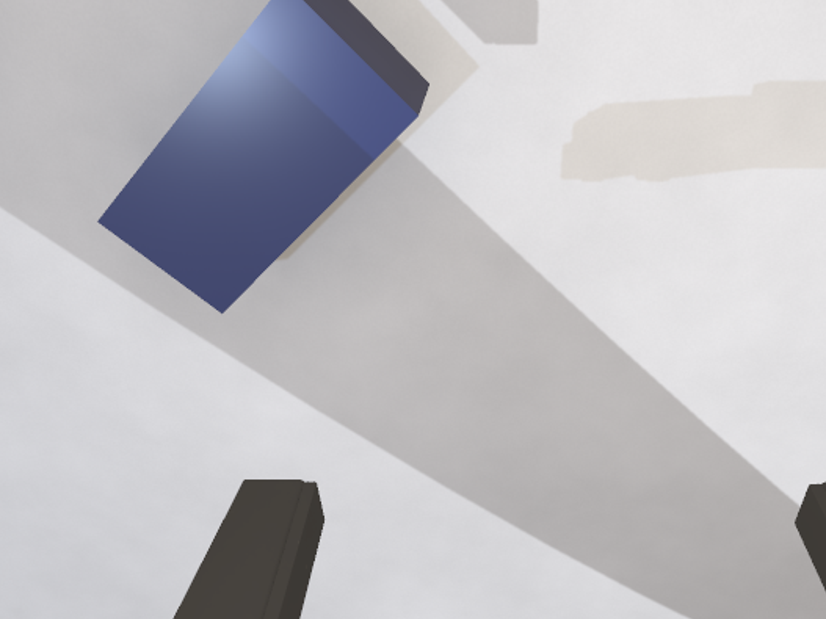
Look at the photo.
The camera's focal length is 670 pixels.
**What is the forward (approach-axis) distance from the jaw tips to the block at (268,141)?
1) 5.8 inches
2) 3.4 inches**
2

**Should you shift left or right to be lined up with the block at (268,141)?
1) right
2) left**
2

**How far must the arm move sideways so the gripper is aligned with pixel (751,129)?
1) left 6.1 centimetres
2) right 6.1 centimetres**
2

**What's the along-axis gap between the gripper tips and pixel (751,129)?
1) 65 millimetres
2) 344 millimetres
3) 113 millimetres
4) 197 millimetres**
3

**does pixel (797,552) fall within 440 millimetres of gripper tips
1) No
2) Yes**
2

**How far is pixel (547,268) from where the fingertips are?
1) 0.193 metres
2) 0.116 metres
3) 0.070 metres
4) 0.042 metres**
2

